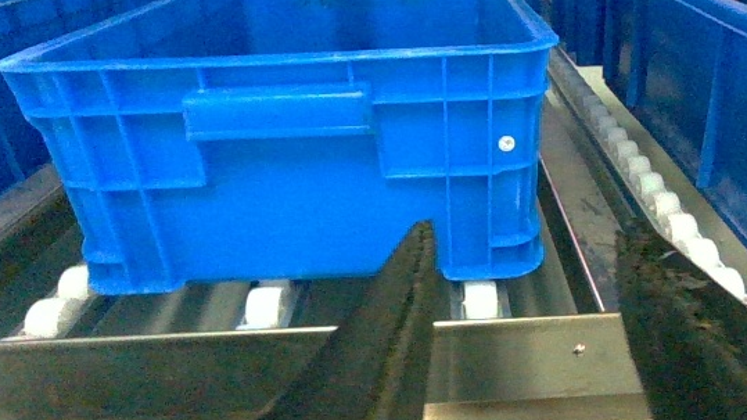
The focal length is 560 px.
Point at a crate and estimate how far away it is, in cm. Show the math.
Position in the image: (236, 137)
Edges: (43, 135), (539, 115)
Size in pixels = sqrt((539 - 43)**2 + (135 - 115)**2) = 496 px
Real size ~ 29.6 cm
Depth = focal length * real size / size in pixels = 560 * 29.6 / 496 = 33.4 cm
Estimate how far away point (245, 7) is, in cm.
70.0
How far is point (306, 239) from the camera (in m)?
0.364
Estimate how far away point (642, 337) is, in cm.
8.7
